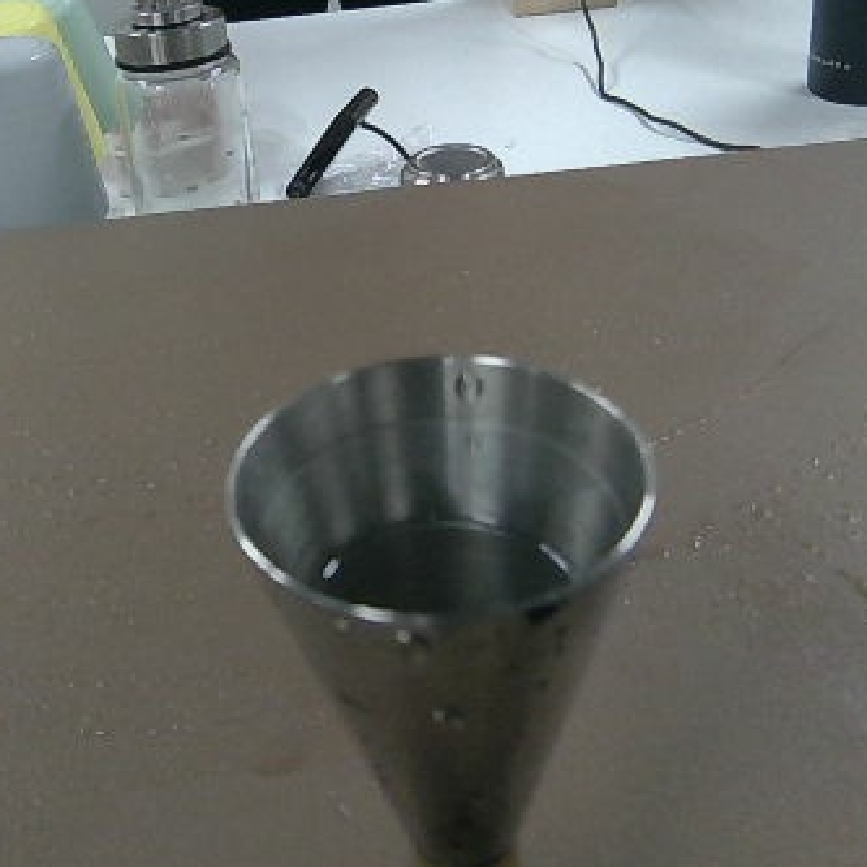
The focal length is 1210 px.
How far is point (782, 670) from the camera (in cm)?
25.2
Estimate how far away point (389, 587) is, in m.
0.152
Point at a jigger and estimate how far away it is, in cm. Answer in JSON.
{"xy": [438, 511], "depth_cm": 15.5}
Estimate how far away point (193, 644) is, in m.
0.276
